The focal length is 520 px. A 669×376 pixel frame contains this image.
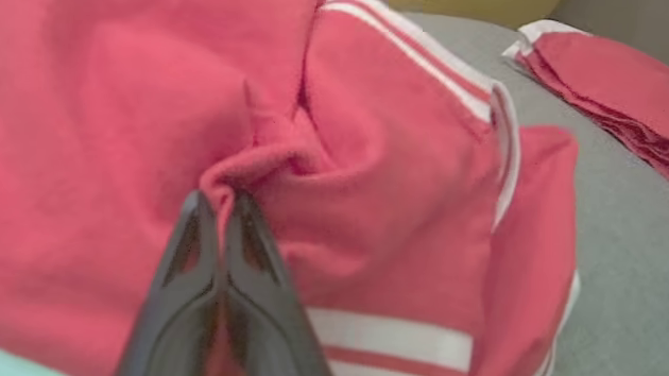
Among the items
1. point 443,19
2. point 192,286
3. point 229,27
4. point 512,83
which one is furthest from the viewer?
point 443,19

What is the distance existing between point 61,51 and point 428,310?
0.109 m

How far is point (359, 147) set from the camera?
11.1 centimetres

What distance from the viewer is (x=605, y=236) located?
0.940 feet

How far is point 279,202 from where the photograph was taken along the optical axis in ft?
0.319

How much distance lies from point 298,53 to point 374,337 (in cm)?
7.4

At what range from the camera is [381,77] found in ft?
0.499

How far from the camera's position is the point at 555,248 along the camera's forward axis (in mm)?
173

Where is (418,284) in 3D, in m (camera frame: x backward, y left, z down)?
(-0.141, -0.021, 0.024)

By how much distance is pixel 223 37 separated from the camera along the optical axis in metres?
0.129

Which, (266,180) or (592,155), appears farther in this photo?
(592,155)

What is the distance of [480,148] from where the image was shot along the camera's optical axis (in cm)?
16.2

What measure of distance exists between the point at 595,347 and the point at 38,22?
217 millimetres

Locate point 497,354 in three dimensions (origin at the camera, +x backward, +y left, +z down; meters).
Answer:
(-0.152, -0.042, 0.044)

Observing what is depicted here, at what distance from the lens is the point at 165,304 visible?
70 mm

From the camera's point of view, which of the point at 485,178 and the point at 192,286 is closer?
the point at 192,286

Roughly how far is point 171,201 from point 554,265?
11.9 cm

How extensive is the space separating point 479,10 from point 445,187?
25.90 inches

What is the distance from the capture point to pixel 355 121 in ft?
0.383

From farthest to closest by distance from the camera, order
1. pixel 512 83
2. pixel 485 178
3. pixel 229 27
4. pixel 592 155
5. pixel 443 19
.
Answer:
1. pixel 443 19
2. pixel 512 83
3. pixel 592 155
4. pixel 485 178
5. pixel 229 27

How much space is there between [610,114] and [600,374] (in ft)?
0.840

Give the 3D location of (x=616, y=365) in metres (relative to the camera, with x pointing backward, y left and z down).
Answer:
(-0.216, -0.102, 0.065)

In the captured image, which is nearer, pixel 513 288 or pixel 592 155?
pixel 513 288
